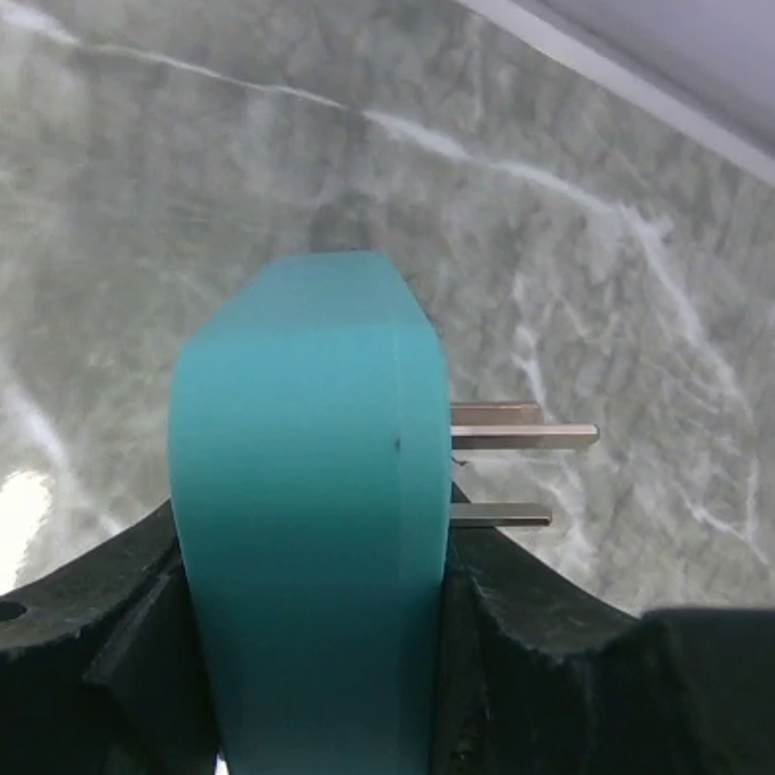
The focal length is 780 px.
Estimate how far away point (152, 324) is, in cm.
21.5
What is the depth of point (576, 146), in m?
0.234
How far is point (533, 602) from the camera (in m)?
0.081
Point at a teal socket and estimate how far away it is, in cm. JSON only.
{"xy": [310, 462], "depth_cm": 8.2}
